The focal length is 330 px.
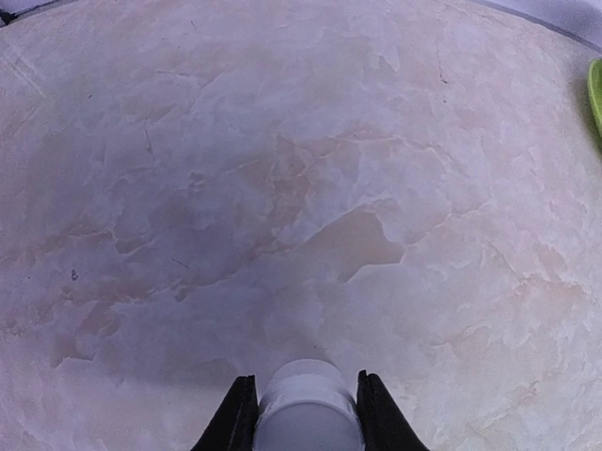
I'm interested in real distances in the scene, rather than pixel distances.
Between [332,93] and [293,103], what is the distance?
0.070ft

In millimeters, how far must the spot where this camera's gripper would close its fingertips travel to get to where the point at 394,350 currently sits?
55

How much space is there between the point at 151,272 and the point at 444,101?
0.573ft

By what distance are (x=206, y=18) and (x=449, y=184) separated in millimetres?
175

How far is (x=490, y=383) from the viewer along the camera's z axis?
129 millimetres

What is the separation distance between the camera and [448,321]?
0.137 m

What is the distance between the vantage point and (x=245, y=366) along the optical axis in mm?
129

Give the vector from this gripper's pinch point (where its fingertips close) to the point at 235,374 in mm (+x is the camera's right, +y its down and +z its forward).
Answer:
(-29, 12, 34)

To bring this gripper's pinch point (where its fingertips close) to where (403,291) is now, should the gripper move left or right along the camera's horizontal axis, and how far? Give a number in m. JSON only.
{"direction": "right", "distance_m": 0.043}

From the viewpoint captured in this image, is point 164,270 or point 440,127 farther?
point 440,127

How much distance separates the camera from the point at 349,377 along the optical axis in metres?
0.130

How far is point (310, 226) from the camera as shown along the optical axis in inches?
5.72

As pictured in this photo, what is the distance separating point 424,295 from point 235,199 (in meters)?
0.095

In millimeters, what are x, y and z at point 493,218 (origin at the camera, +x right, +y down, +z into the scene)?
(97, -4, 150)

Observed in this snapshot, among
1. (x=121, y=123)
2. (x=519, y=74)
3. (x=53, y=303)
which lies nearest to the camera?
(x=53, y=303)

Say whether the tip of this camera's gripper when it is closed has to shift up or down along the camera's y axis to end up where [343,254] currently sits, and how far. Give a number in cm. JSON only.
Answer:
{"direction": "up", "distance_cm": 3.9}

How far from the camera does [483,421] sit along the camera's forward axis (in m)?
0.125

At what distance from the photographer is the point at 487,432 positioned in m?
0.123

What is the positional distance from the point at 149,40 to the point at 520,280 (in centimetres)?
25.4

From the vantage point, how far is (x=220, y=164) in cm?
15.1

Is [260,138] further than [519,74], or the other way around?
[519,74]

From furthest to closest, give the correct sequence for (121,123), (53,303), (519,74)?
(519,74) > (121,123) > (53,303)

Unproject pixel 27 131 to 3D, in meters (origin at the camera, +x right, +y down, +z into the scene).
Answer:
(-0.174, -0.060, 0.154)

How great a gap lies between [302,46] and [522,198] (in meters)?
0.150

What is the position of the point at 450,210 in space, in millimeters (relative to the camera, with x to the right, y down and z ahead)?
(71, -7, 150)

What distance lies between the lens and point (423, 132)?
0.525 feet
